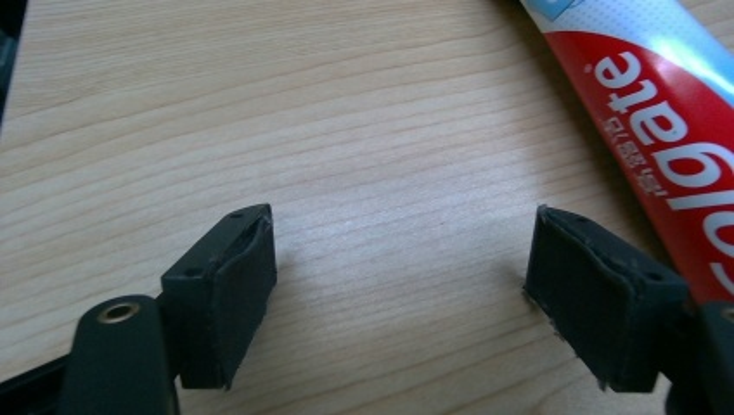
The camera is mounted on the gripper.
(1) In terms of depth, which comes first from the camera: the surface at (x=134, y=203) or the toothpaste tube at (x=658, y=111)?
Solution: The toothpaste tube at (x=658, y=111)
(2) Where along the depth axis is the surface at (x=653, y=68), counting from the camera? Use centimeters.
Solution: 9.4 cm
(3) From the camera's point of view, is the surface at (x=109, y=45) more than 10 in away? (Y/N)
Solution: N
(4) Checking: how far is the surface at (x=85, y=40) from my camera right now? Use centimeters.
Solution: 14.6 cm
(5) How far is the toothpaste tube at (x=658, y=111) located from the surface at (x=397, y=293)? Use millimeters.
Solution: 80 mm
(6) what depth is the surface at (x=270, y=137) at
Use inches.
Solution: 4.9 in
